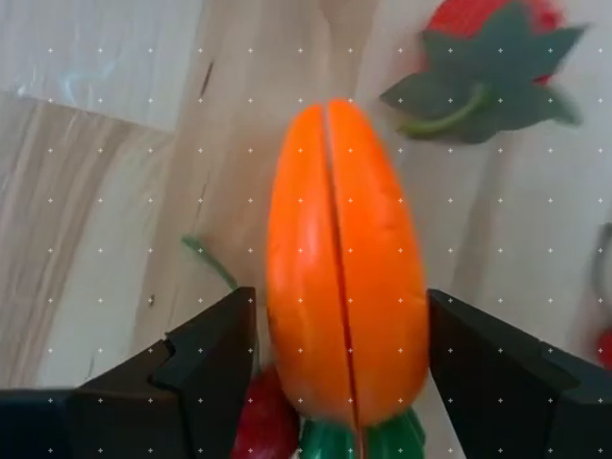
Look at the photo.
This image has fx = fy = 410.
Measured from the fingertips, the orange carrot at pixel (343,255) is 0.029 m away.
